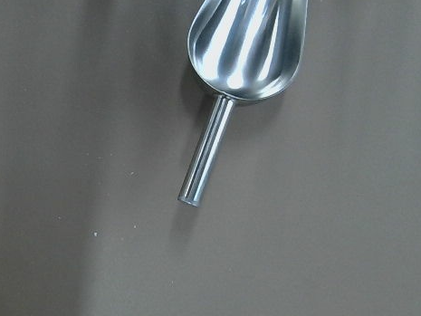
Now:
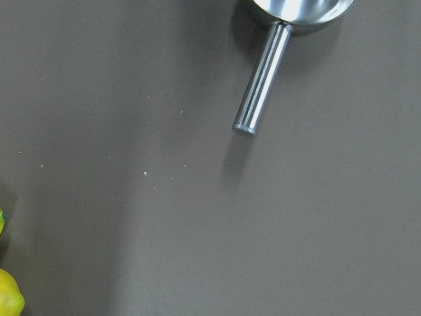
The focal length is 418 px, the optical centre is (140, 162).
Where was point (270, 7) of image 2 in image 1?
[216, 77]
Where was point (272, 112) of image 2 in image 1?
[220, 175]
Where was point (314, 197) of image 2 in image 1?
[259, 258]
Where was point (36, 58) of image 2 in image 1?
out of view
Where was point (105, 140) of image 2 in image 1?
[55, 201]
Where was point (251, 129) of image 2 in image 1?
[194, 202]
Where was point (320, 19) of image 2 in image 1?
[262, 92]
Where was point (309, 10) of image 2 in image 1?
[252, 81]
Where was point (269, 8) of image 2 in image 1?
[215, 78]
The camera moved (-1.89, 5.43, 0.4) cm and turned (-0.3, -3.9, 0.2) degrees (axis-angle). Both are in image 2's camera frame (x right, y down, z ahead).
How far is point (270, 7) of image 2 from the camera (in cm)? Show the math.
Same point in image 1: (216, 77)
Lens distortion: small
With the camera's turn undone = (216, 77) rotated by (0.3, 3.9, -0.2) degrees = (246, 73)
Disparity in y = 73 − 7 = 66 px
Pixels from centre = 73 − 162 = -89 px
Depth = (focal length × move down − pixels from centre × move ahead) / disparity = (418 × 5.43 − (-89) × 0.4) / 66 = (2269.74 − (-35.6)) / 66 = 2305.34 / 66 = 34.9 cm
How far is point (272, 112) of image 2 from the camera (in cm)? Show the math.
Same point in image 1: (220, 175)
Lens distortion: small
With the camera's turn undone = (220, 175) rotated by (0.3, 3.9, -0.2) degrees = (250, 173)
Disparity in y = 173 − 112 = 61 px
Pixels from centre = 173 − 162 = 11 px
Depth = (focal length × move down − pixels from centre × move ahead) / disparity = (418 × 5.43 − 11 × 0.4) / 61 = (2269.74 − 4.4) / 61 = 2265.34 / 61 = 37.1 cm
